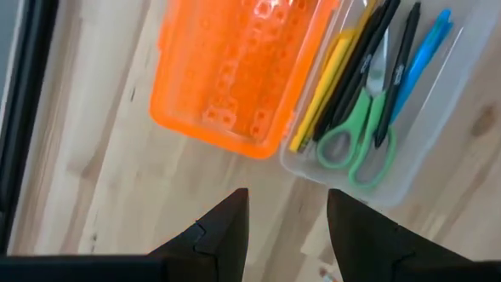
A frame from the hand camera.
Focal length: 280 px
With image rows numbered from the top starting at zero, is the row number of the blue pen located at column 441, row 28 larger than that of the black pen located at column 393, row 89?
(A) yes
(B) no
(B) no
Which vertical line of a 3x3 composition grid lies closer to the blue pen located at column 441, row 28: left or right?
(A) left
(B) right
(B) right
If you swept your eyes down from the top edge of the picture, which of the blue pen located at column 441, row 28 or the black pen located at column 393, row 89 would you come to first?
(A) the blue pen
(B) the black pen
(A) the blue pen
